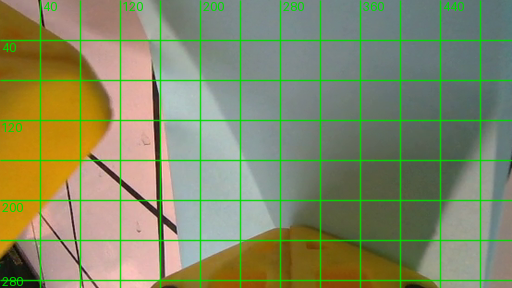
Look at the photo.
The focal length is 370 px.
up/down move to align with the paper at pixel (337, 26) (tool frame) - 5.6 cm up
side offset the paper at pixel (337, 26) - 0.9 cm to the right
